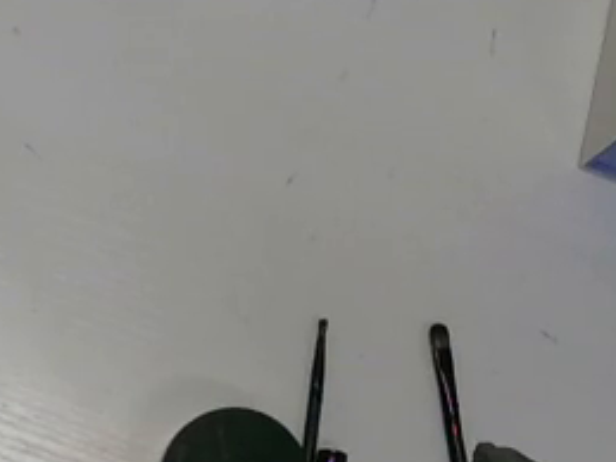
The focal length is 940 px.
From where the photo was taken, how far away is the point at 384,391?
416 mm

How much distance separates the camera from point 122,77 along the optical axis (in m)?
0.431

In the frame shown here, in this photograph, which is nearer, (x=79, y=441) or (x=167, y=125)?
(x=79, y=441)

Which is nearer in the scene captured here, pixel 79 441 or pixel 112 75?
pixel 79 441

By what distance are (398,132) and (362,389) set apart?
0.125m

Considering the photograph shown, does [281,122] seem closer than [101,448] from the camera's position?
No

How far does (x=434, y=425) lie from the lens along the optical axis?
41.7cm

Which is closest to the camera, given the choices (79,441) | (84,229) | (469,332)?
(79,441)

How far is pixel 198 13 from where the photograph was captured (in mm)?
451

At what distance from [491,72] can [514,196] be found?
0.064 meters

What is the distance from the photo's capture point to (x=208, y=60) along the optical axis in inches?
17.49

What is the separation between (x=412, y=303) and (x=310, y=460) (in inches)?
3.47

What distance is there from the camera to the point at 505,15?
492mm

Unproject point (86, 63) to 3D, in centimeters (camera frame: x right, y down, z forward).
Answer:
(-10.0, -7.5, 42.9)

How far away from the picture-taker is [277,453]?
0.369 m

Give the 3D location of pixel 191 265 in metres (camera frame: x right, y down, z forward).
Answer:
(-0.052, 0.016, 0.412)

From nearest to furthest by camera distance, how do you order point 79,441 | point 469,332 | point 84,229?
point 79,441 < point 84,229 < point 469,332

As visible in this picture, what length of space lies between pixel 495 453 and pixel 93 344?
0.925ft

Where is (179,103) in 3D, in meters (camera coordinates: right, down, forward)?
(-0.059, -0.057, 0.434)

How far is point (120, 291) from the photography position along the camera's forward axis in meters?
0.400

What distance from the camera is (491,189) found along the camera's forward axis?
46.0cm

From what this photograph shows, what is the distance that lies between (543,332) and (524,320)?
0.42 inches

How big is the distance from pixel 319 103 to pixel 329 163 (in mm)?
30
